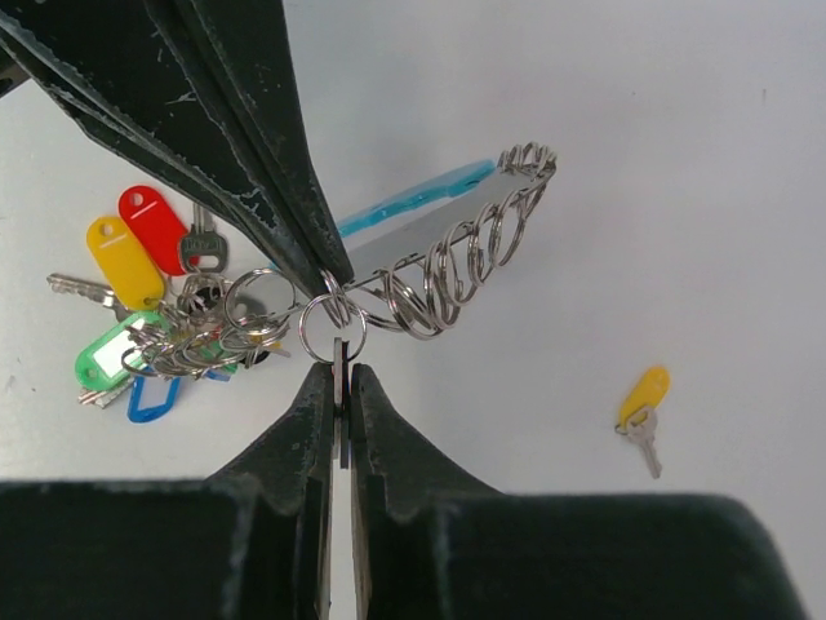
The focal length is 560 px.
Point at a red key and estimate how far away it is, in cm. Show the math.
Pixel: (149, 216)
Opposite edges: (129, 189), (179, 256)
Span in the image = √((179 - 129)² + (256 - 189)²) = 84 px
Actual span ≈ 4.0 cm
Depth = focal length × actual span / span in the image = 560 × 4.0 / 84 = 26.7 cm
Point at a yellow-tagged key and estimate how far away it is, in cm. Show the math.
Pixel: (118, 252)
Opposite edges: (98, 218), (152, 309)
Span in the image = √((152 - 98)² + (309 - 218)²) = 106 px
Actual span ≈ 5.0 cm
Depth = focal length × actual span / span in the image = 560 × 5.0 / 106 = 26.4 cm
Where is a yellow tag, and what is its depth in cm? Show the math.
Pixel: (651, 390)
Opposite edges: (622, 431), (665, 369)
Span in the image = √((665 - 622)² + (431 - 369)²) = 75 px
Actual span ≈ 5.1 cm
Depth = focal length × actual span / span in the image = 560 × 5.1 / 75 = 38.1 cm
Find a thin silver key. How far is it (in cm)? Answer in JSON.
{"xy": [201, 244], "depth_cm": 27.4}
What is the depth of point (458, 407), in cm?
32.3
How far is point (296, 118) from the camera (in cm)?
11.3
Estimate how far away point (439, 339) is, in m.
0.317
